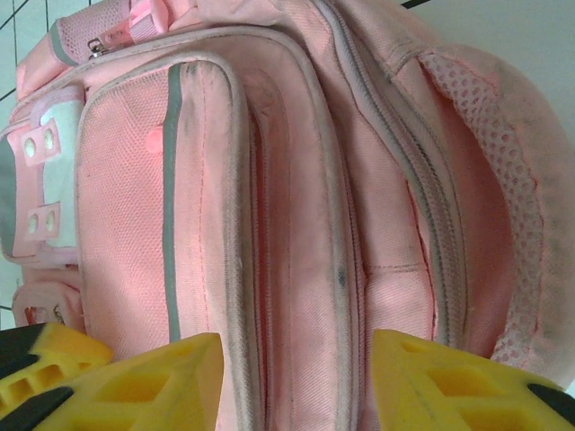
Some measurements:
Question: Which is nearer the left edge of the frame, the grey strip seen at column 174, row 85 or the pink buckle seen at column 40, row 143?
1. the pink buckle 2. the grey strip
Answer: 1

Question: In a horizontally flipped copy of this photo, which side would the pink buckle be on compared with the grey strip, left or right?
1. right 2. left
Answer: 1

